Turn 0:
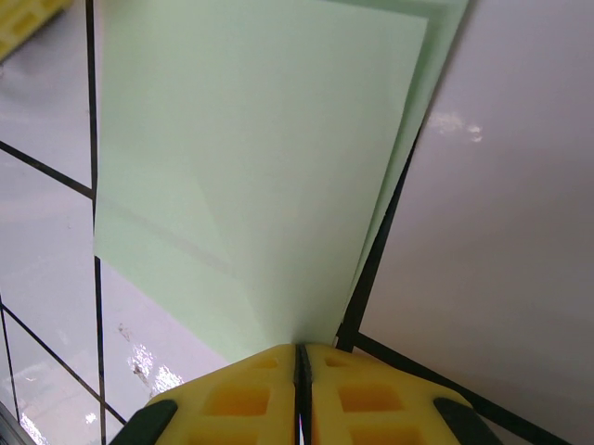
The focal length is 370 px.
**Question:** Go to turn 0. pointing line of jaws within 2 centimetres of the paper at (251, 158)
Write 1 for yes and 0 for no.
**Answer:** 0

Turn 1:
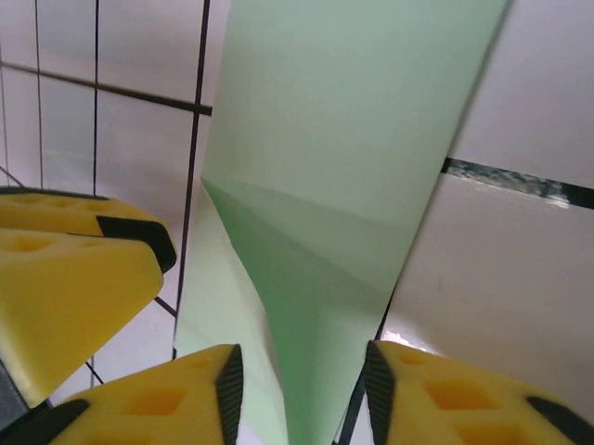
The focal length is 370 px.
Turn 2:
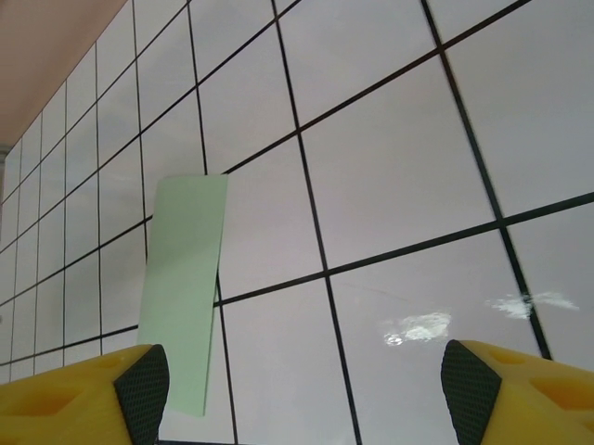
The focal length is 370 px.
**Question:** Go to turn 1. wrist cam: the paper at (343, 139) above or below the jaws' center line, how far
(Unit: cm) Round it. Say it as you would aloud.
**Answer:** Five centimetres up

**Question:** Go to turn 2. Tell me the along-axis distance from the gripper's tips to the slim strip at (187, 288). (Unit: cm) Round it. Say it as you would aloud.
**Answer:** Nineteen centimetres

